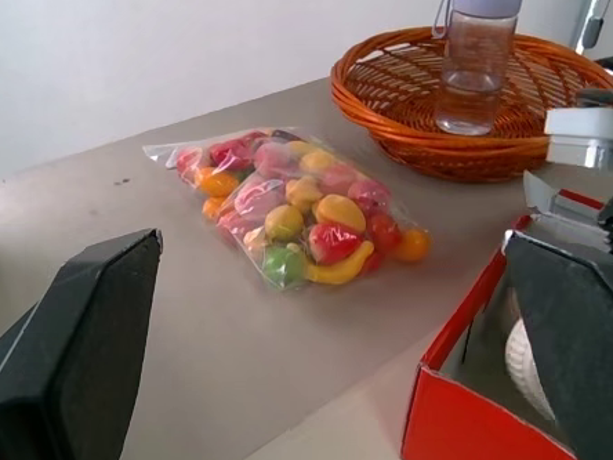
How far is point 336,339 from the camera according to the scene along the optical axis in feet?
1.080

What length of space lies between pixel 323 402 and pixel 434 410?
78 mm

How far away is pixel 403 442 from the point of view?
0.867ft

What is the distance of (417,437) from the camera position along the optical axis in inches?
9.98

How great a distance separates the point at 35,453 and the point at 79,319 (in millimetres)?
16

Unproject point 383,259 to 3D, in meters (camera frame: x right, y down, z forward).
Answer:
(0.053, 0.020, 0.383)

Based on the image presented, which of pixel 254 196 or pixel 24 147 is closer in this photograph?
pixel 254 196

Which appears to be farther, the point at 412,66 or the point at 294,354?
the point at 412,66

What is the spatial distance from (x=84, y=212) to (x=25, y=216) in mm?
45

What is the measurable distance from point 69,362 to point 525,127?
0.526 m

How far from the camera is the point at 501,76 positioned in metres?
0.479

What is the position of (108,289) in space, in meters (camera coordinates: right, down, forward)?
(-0.028, 0.008, 0.075)

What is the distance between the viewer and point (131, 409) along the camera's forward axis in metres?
0.082

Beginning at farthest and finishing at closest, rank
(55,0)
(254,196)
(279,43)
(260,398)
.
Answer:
1. (279,43)
2. (55,0)
3. (254,196)
4. (260,398)

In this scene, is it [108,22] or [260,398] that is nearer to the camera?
[260,398]

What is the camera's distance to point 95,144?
1.923 feet

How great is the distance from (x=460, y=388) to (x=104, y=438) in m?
0.176

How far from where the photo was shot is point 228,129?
581mm

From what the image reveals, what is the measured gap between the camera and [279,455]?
0.274 metres

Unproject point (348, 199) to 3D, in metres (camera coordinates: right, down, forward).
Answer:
(0.028, -0.021, 0.375)

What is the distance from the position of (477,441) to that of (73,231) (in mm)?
308

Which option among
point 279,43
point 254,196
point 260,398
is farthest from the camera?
point 279,43

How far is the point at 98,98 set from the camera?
57.0cm
